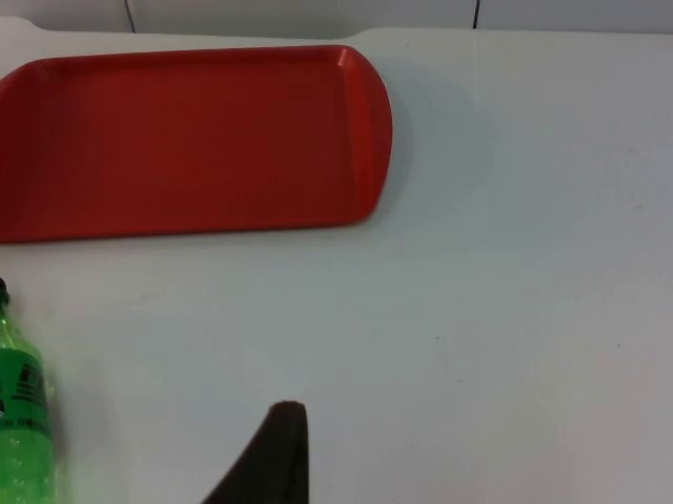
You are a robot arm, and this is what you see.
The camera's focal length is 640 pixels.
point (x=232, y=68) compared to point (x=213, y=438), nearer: point (x=213, y=438)
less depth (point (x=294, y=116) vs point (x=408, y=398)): point (x=408, y=398)
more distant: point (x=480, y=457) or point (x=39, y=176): point (x=39, y=176)
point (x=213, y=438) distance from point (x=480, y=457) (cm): 17.0
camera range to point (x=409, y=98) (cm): 64.1
